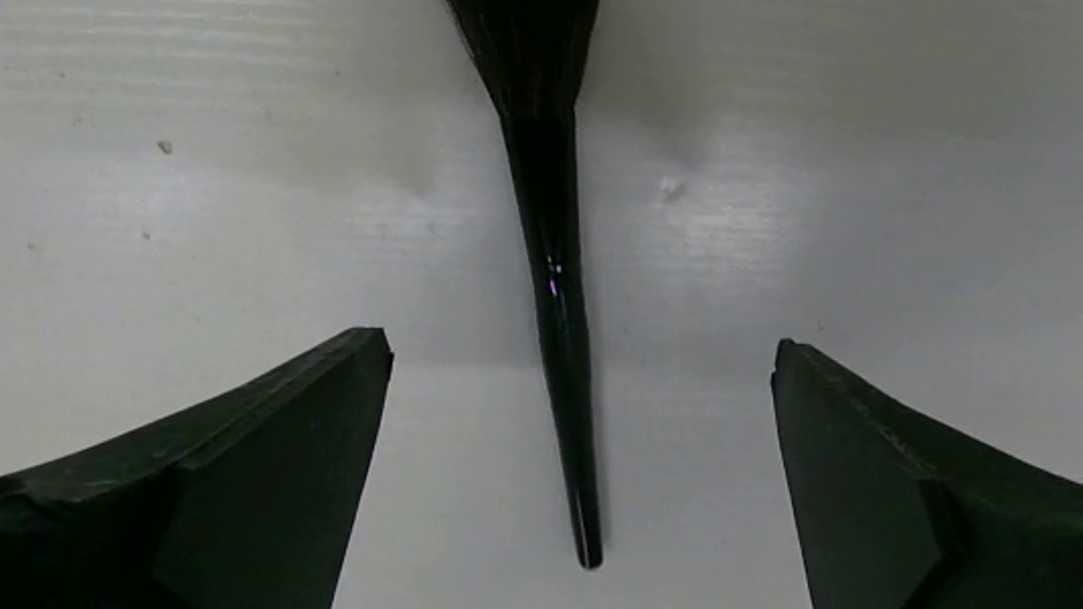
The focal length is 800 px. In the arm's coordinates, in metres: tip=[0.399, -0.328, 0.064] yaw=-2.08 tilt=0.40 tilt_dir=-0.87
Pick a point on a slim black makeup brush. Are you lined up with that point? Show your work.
Slim black makeup brush: at (549, 257)
Going straight down, the gripper lands at: (558, 258)
Error right in the picture: about -0.002 m
Error up in the picture: about 0.000 m
Picture right, in the arm's axes = (cos(yaw), sin(yaw)) = (cos(-2.08), sin(-2.08)) = (-0.487, -0.873)
Picture up, in the arm's axes = (-sin(yaw), cos(yaw)) = (0.873, -0.487)
Move = error right * picture right + error up * picture up = -0.002 * (-0.487, -0.873) + 0.000 * (0.873, -0.487) = (0.001, 0.002) m
New position = tip + move = (0.399, -0.328) + (0.001, 0.002) = (0.400, -0.326) m
Length of the move = sqrt(0.001^2 + 0.002^2) = 0.002 m
Lined up (within 0.02 m)? 0.002 < 0.02, so yes
